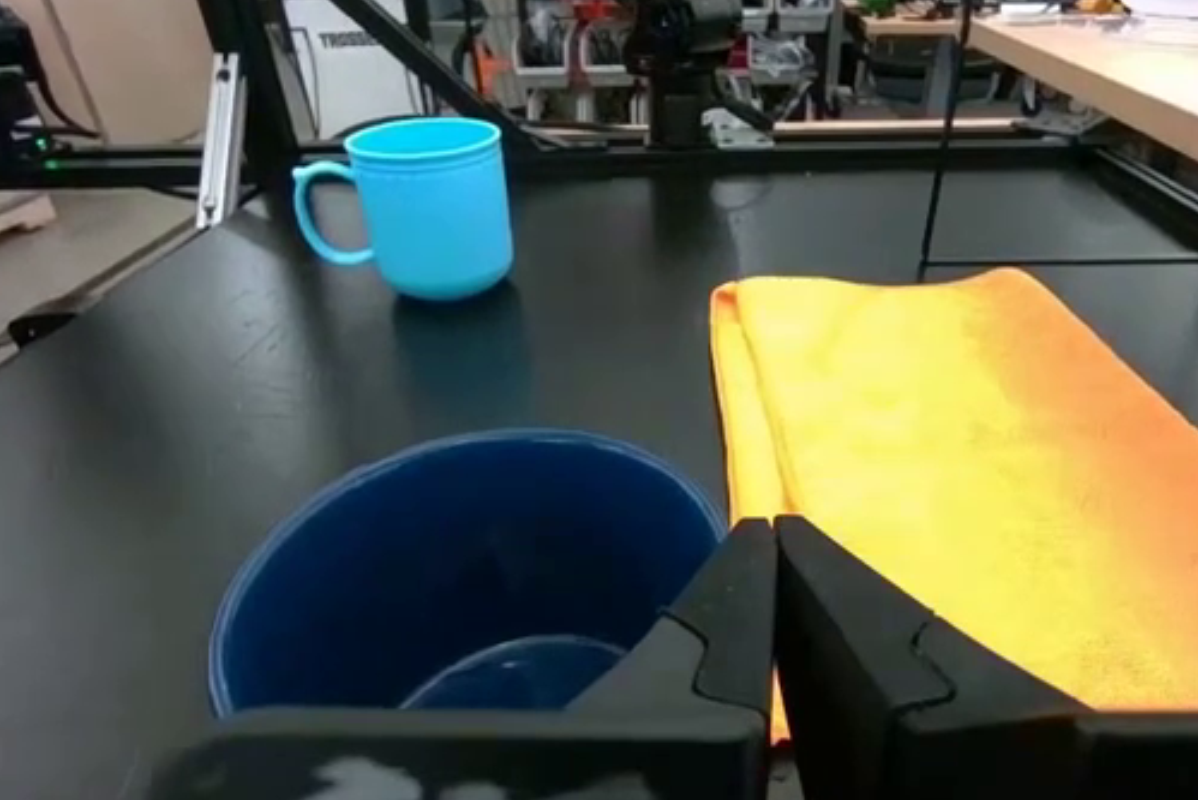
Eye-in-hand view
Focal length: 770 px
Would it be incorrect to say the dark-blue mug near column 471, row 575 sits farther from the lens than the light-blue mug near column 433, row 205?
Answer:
yes
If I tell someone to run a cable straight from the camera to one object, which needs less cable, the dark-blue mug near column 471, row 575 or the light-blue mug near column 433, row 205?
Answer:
the dark-blue mug
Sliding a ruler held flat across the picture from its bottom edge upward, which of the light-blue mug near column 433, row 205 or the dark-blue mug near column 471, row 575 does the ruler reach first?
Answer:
the dark-blue mug
